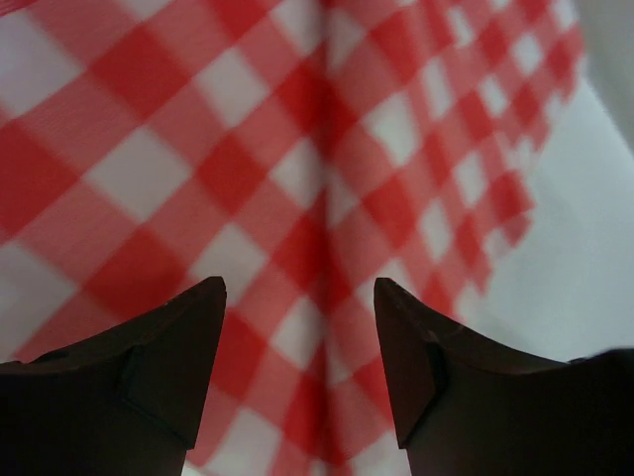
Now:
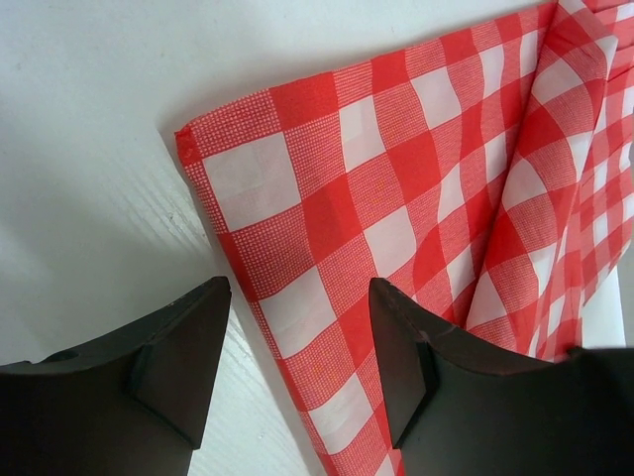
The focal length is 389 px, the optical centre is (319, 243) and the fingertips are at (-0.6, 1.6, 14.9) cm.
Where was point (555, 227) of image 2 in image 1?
[385, 75]
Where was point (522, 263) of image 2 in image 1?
[357, 134]
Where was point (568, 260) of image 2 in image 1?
[467, 107]
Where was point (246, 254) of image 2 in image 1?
out of view
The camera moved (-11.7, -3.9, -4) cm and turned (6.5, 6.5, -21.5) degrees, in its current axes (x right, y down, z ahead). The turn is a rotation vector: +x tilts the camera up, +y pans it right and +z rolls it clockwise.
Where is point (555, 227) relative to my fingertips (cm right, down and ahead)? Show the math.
Same point in image 1: (385, 75)
Lens distortion: small
Corrected for the turn = (385, 75) rotated by (-6.5, -6.5, 21.5) degrees = (385, 152)
Parallax in x = 385 - 555 = -170 px
Pixels from centre = 385 - 319 = 66 px
Depth = (focal length * move right - pixels from centre * move ahead) / parallax = (389 * (-11.7) - 66 * (-4)) / (-170) = (-4551.3 - (-264)) / (-170) = -4287.3 / (-170) = 25.2 cm
Right of the camera = (x - centre x) * depth / focal length = (555 - 319) * 25.2 / 389 = 15.3 cm
Down from the camera = (y - centre y) * depth / focal length = (227 - 243) * 25.2 / 389 = -1.0 cm
Offset = (right, down, depth) - fingertips = (15.3, -1.0, 25.2) - (-0.6, 1.6, 14.9) = (15.9, -2.6, 10.3) cm
Between the fingers? no
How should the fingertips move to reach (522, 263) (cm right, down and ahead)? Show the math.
Same point in image 1: (357, 134)
Lens distortion: small
Corrected for the turn = (357, 134) rotated by (-6.5, -6.5, 21.5) degrees = (341, 193)
Parallax in x = 341 - 522 = -181 px
Pixels from centre = 341 - 319 = 22 px
Depth = (focal length * move right - pixels from centre * move ahead) / parallax = (389 * (-11.7) - 22 * (-4)) / (-181) = (-4551.3 - (-88)) / (-181) = -4463.3 / (-181) = 24.7 cm
Right of the camera ≈ 13.1 cm
Down from the camera ≈ 1.3 cm
Offset = (right, down, depth) - fingertips = (13.1, 1.3, 24.7) - (-0.6, 1.6, 14.9) = (13.7, -0.3, 9.8) cm
Between the fingers? no
